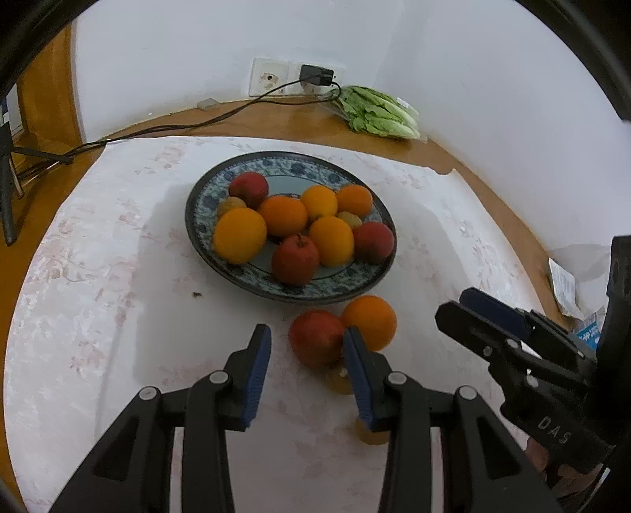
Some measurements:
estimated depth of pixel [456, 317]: 11 centimetres.
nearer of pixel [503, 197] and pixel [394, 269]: Pixel [394, 269].
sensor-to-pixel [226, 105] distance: 36 centimetres.
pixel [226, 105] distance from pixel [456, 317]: 48 centimetres.
